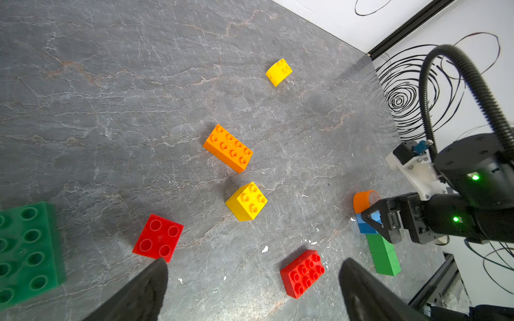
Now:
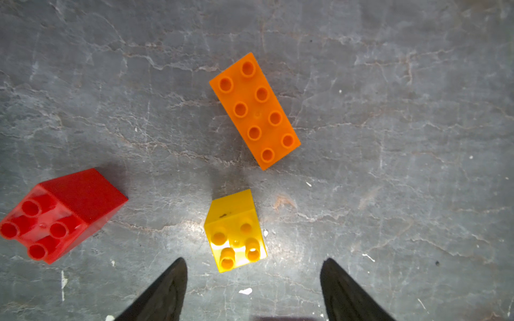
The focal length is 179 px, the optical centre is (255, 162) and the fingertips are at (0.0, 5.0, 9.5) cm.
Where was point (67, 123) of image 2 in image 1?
[125, 195]
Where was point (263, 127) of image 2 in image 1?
[235, 151]
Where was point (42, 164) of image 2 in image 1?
[111, 231]
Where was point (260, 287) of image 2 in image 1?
[271, 241]
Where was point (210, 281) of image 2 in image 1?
[245, 255]
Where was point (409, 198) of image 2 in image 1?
[302, 161]
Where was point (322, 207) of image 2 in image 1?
[274, 181]
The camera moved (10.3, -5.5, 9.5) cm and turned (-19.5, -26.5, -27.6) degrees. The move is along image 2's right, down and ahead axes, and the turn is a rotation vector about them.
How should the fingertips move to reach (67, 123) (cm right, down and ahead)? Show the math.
Same point in image 1: (125, 195)
Lens distortion: small
Corrected for the turn = (125, 195) rotated by (19.5, 26.5, 27.6) degrees = (234, 97)
Shift in x = 234 − 67 = 167 px
Pixels from centre = 234 − 255 = -21 px
Depth = (focal length × move right − pixels from centre × move ahead) ÷ shift = (179 × 10.3 − (-21) × 9.5) ÷ 167 = (1843.7 − (-199.5)) ÷ 167 = 2043.2 ÷ 167 = 12.2 cm
Right of the camera ≈ -12.8 cm
Down from the camera ≈ -2.5 cm
Offset = (right, down, depth) − fingertips = (-12.8, -2.5, 12.2) − (0.0, 5.0, 9.5) = (-12.8, -7.5, 2.7) cm
Between the fingers? no
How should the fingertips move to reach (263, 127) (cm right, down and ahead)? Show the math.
Same point in image 1: (235, 151)
Lens distortion: small
Corrected for the turn = (235, 151) rotated by (19.5, 26.5, 27.6) degrees = (346, 97)
Shift in x = 346 − 263 = 83 px
Pixels from centre = 346 − 255 = 91 px
Depth = (focal length × move right − pixels from centre × move ahead) ÷ shift = (179 × 10.3 − 91 × 9.5) ÷ 83 = (1843.7 − 864.5) ÷ 83 = 979.2 ÷ 83 = 11.8 cm
Right of the camera ≈ 0.5 cm
Down from the camera ≈ -2.1 cm
Offset = (right, down, depth) − fingertips = (0.5, -2.1, 11.8) − (0.0, 5.0, 9.5) = (0.5, -7.1, 2.3) cm
Between the fingers? no
